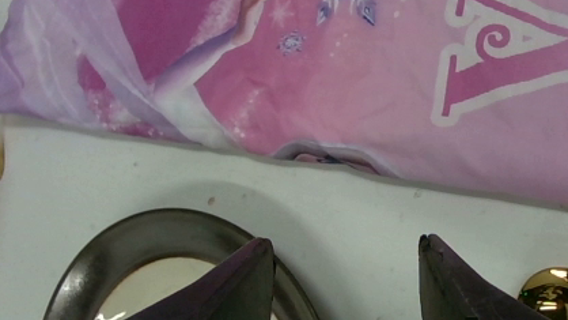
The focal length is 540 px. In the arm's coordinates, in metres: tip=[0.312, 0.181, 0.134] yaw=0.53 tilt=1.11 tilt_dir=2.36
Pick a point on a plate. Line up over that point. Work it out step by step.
Plate: at (158, 251)
Where the gripper would land: (449, 257)
Gap right in the image ≈ -0.180 m
Gap up in the image ≈ 0.009 m
Image right, in the arm's axes = (cos(yaw), sin(yaw)) = (cos(0.53), sin(0.53)) = (0.863, 0.506)
Image up, in the arm's axes = (-sin(yaw), cos(yaw)) = (-0.506, 0.863)
Move = gap right * image right + gap up * image up = -0.180 * (0.863, 0.506) + 0.009 * (-0.506, 0.863) = (-0.160, -0.083) m
Goal = tip + move = (0.312, 0.181) + (-0.160, -0.083) = (0.152, 0.098) m
Distance to move = sqrt((-0.160)^2 + (-0.083)^2) = 0.180 m
Lined up to begin with (within 0.02 m)? 0.180 >= 0.02, so no
